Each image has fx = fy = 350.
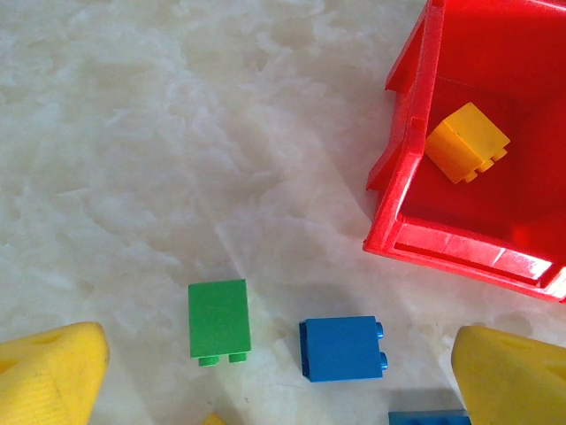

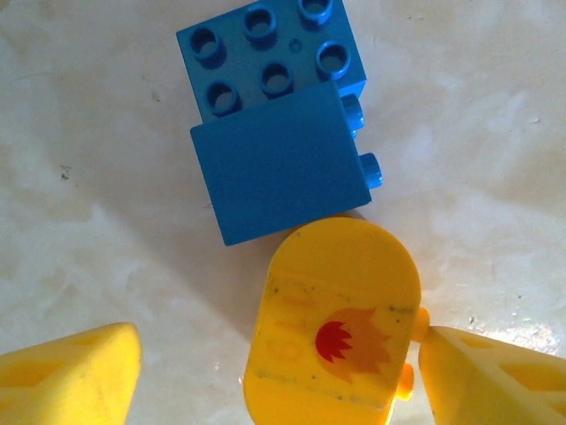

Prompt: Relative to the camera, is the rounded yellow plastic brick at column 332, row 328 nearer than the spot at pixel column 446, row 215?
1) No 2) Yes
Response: 2

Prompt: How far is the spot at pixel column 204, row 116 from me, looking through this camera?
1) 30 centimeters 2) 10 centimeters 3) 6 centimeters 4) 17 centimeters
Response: 2

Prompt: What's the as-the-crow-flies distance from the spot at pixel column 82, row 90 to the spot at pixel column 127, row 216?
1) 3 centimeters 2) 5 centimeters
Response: 2

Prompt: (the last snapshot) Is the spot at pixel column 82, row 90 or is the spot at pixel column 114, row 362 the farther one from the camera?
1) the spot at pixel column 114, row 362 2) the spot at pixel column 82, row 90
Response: 2

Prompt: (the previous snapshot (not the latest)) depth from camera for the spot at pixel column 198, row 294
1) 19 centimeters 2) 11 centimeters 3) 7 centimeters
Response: 1

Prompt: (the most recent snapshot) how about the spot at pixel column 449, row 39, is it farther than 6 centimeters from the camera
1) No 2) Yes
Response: 2

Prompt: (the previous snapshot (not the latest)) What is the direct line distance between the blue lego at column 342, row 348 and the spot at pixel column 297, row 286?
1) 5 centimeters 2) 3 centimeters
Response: 1

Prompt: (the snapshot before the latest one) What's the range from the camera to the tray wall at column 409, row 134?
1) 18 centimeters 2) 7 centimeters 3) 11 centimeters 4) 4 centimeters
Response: 1

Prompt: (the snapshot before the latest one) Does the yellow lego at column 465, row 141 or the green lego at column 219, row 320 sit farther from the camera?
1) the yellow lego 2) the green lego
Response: 1

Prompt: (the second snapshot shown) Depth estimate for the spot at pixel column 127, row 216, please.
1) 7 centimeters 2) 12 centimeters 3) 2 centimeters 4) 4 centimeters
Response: 2

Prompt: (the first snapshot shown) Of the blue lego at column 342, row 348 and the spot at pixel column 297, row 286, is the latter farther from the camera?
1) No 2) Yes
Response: 2

